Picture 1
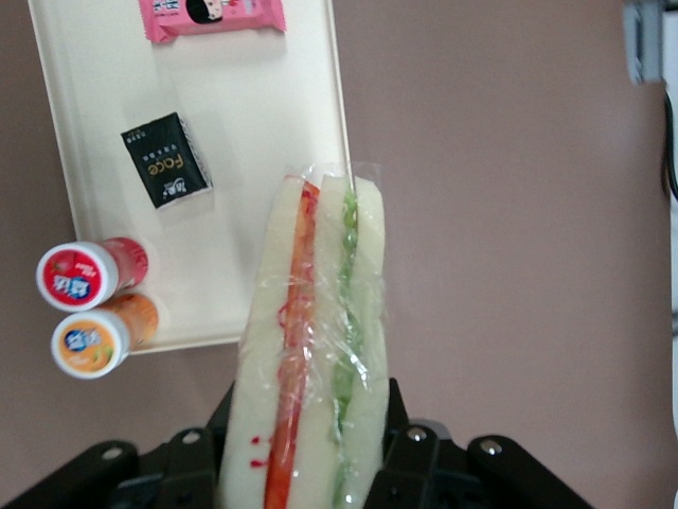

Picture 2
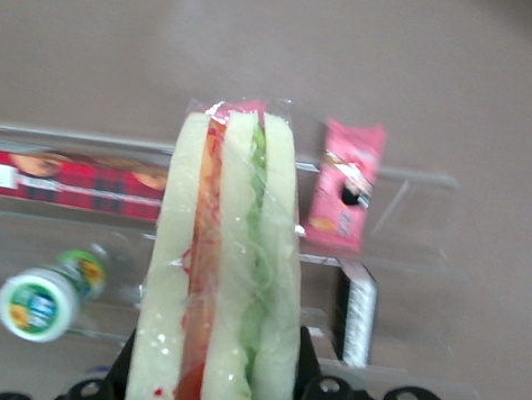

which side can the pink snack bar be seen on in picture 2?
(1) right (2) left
(1)
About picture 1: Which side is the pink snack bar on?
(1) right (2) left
(2)
